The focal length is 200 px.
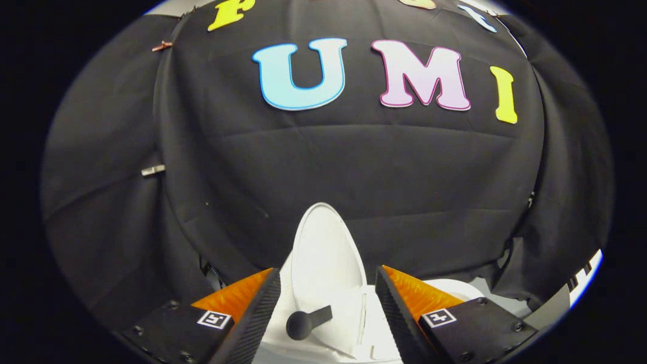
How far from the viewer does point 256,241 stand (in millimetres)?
828

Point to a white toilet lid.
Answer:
[325,258]

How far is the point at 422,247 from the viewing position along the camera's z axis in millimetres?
778

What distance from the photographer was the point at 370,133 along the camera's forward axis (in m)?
0.646

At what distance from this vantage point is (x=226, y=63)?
58.1cm

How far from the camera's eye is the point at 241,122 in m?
0.660

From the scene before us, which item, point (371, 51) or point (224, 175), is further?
point (224, 175)

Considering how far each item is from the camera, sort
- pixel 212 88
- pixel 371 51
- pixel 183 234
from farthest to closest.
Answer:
pixel 183 234 > pixel 212 88 > pixel 371 51

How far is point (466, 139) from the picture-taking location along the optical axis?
1.996 feet

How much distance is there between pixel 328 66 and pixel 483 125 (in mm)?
650

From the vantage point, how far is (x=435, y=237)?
29.73 inches

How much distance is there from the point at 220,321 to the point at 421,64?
84.4 centimetres

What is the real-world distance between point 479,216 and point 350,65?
2.995 feet

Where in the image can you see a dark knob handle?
(305,324)

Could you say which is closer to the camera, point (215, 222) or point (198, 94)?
point (198, 94)

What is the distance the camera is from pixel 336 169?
0.696 meters

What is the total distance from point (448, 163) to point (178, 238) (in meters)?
1.251

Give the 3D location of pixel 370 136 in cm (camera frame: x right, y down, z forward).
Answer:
(16.0, -17.9, 64.9)

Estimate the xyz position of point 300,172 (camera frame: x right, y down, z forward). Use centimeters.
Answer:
(-8.2, -4.0, 70.8)
